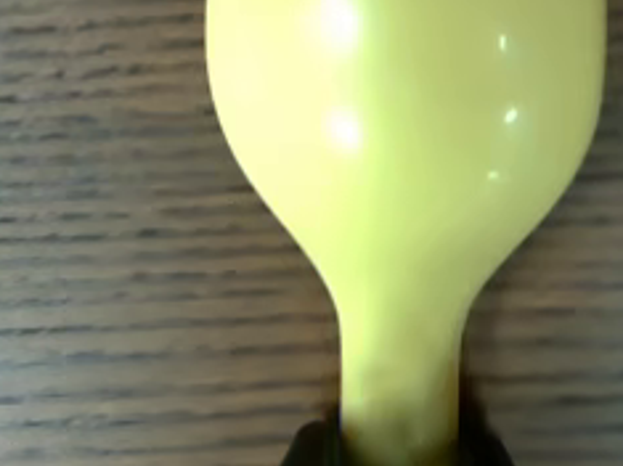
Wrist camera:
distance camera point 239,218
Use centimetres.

Approx. 9.0 cm.

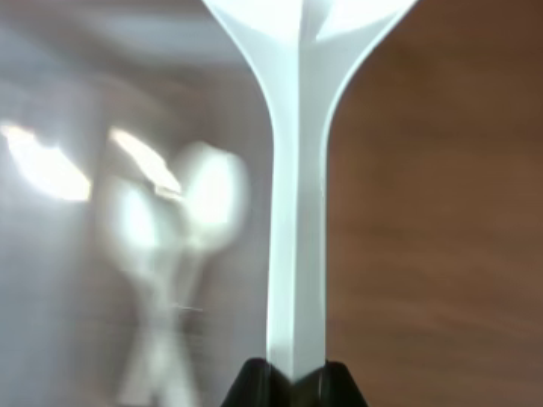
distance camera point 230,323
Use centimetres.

Approx. 30.3 cm.

